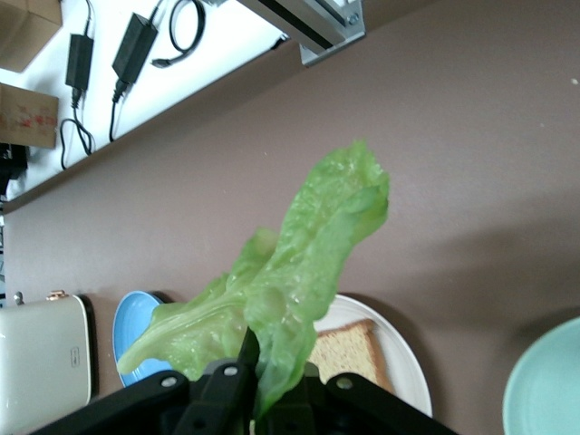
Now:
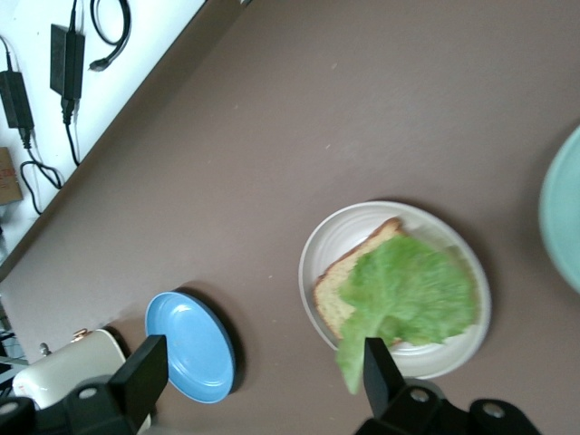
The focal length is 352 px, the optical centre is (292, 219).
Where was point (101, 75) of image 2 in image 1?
[159, 72]
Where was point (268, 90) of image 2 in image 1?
[298, 151]
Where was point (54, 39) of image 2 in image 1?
[131, 26]
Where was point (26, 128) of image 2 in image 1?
[79, 89]
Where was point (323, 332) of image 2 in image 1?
hidden
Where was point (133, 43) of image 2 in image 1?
[196, 57]
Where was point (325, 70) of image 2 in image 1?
hidden
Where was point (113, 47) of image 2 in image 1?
[179, 53]
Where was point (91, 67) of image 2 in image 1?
[153, 62]
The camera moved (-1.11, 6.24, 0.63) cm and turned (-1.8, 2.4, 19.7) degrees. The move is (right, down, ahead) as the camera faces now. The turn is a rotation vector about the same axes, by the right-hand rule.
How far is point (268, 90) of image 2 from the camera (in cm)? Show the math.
In image 1: (298, 151)
Lens distortion: small
Without the rotation = (298, 151) rotated by (1.8, -2.4, -19.7) degrees = (258, 144)
Shift in y = 144 - 90 = 54 px
Pixels from centre = 144 - 219 = -75 px
Depth = (focal length · move down - pixels from centre · move ahead) / shift = (352 · 6.24 - (-75) · 0.63) / 54 = (2196.48 - (-47.25)) / 54 = 2243.73 / 54 = 41.6 cm
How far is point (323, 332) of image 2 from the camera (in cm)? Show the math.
In image 1: hidden, so can't triangulate
Depth ≈ 41.3 cm
